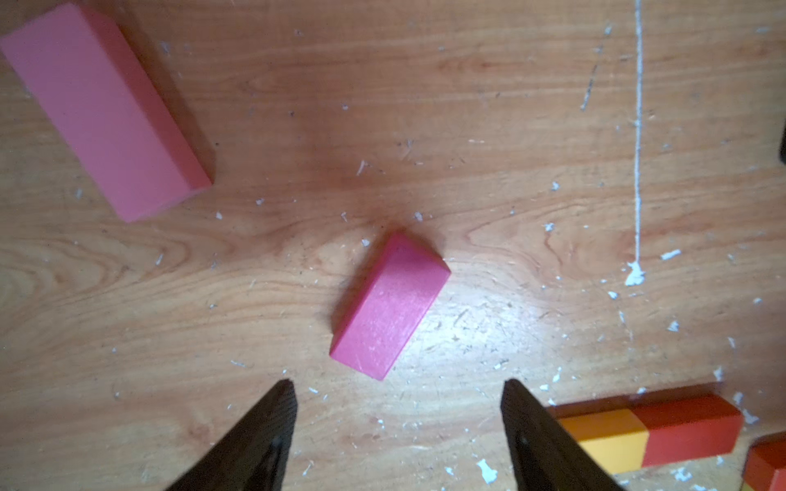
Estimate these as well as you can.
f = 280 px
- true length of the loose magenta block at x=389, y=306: 62 mm.
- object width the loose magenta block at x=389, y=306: 29 mm.
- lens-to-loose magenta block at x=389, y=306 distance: 120 mm.
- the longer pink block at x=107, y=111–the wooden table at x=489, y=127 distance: 142 mm.
